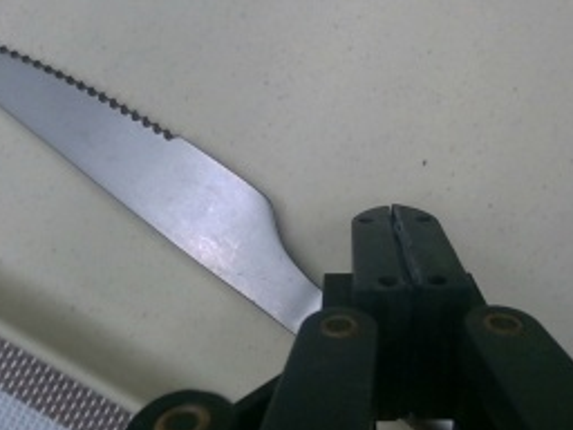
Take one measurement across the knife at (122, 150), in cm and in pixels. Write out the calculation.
Actual size: about 1.9 cm
Opposite edges: (99, 181), (147, 119)
Apparent size = sqrt((147 - 99)^2 + (181 - 119)^2) = 78 px
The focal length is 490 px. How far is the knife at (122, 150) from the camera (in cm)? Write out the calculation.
Depth = focal length * actual size / apparent size = 490 * 1.9 / 78 = 11.9 cm
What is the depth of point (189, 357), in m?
0.113
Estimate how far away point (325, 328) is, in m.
0.070
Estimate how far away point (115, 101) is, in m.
0.121
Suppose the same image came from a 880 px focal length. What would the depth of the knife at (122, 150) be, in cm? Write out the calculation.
Depth = focal length * actual size / apparent size = 880 * 1.9 / 78 = 21.4 cm
